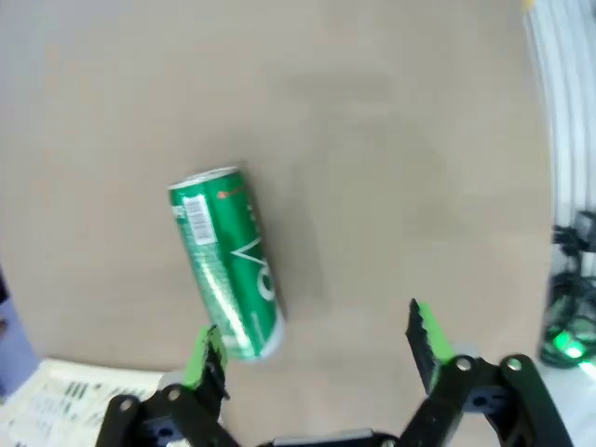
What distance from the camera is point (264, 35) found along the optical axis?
0.219m

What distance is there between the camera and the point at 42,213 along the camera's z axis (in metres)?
0.275

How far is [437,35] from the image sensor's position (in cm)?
20.5

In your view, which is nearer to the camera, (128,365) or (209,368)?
(209,368)

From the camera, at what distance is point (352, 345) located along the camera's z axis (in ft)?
0.908

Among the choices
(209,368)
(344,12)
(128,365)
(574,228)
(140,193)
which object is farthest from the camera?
(574,228)

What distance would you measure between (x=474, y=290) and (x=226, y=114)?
242 millimetres

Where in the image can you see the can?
(228, 261)

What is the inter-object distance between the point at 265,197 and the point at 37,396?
1.137 feet

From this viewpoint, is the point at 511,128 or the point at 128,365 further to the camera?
the point at 128,365

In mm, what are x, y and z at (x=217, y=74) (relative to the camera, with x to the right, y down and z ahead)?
(-61, -115, 229)

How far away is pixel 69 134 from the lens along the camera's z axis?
0.251m

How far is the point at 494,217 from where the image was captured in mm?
235

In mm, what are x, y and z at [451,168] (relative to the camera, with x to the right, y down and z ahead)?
(113, -45, 230)

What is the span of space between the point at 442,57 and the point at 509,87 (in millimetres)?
59

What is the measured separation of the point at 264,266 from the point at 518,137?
216 millimetres

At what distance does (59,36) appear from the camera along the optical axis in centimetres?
22.6

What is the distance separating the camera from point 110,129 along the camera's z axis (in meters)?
0.247
